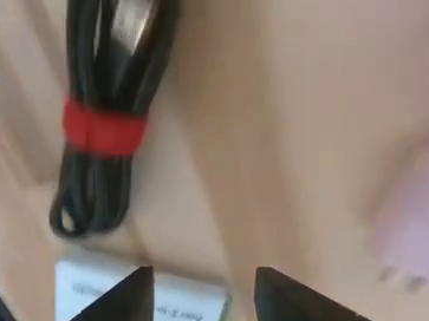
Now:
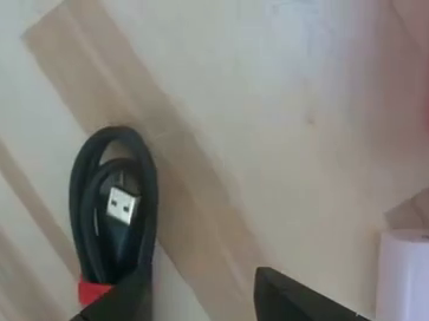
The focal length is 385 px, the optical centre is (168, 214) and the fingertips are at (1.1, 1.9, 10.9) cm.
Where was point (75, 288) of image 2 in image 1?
[60, 107]
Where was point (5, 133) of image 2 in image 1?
out of view
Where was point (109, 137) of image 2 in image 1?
out of view
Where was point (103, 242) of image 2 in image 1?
[100, 64]
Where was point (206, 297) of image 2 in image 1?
[201, 155]
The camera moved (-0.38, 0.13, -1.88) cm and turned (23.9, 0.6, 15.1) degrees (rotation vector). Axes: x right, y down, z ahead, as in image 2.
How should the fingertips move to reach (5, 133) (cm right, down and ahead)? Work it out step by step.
Same point in image 1: out of view, so can't triangulate
Depth ~ 17.6 cm
Right of the camera = (x - centre x) * depth / focal length = (5 - 168) * 17.6 / 385 = -7.5 cm
Down from the camera = (y - centre y) * depth / focal length = (133 - 214) * 17.6 / 385 = -3.7 cm
From the fingertips = (right, down, depth) - fingertips = (-7.5, -3.7, 17.6) - (1.1, 1.9, 10.9) = (-8.6, -5.6, 6.7) cm
Is that point where the fingertips would close? no
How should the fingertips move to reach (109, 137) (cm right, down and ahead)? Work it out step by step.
Same point in image 1: out of view, so can't triangulate
Depth ~ 16.1 cm
Right of the camera = (x - centre x) * depth / focal length = (109 - 168) * 16.1 / 385 = -2.5 cm
Down from the camera = (y - centre y) * depth / focal length = (137 - 214) * 16.1 / 385 = -3.2 cm
From the fingertips = (right, down, depth) - fingertips = (-2.5, -3.2, 16.1) - (1.1, 1.9, 10.9) = (-3.6, -5.1, 5.2) cm
Is that point where the fingertips would close? no
